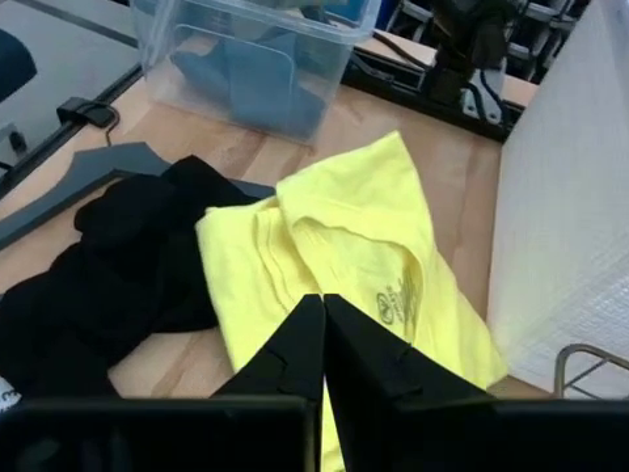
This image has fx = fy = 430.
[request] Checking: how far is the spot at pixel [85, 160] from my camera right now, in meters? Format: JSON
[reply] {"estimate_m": 0.40}
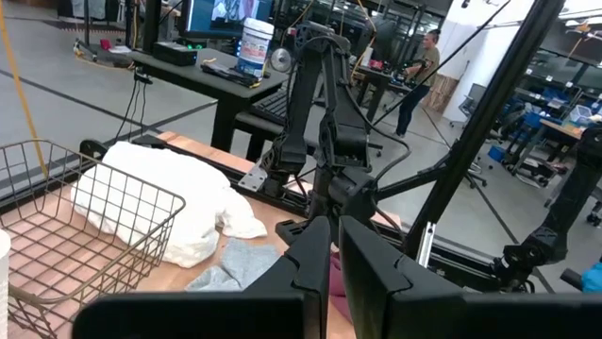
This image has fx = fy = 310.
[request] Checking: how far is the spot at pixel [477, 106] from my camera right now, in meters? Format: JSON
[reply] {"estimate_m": 0.59}
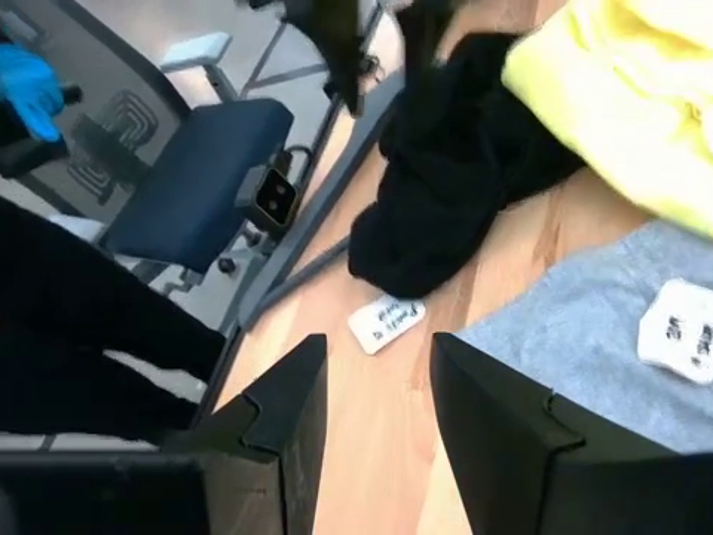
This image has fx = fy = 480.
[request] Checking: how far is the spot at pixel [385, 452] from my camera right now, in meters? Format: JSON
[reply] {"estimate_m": 0.29}
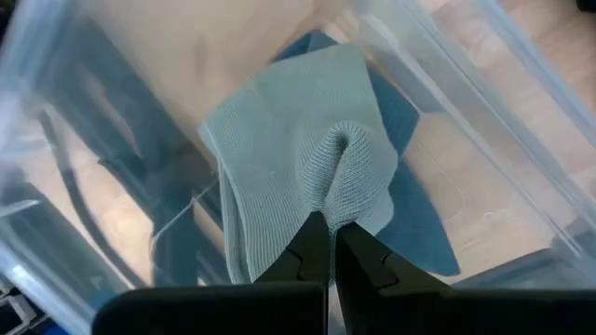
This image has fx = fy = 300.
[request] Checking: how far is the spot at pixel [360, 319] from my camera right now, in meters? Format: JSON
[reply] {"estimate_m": 0.07}
